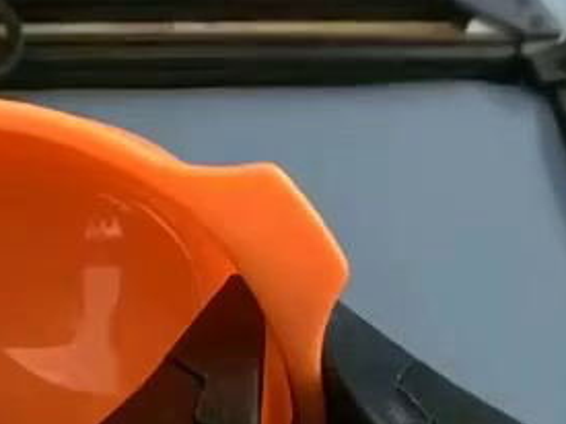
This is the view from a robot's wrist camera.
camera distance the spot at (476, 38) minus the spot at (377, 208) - 59 millimetres.
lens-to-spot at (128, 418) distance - 63 millimetres.
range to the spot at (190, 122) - 313 millimetres.
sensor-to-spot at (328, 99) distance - 333 millimetres.
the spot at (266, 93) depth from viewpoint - 331 millimetres.
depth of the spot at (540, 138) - 333 millimetres.
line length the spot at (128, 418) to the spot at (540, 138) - 308 millimetres.
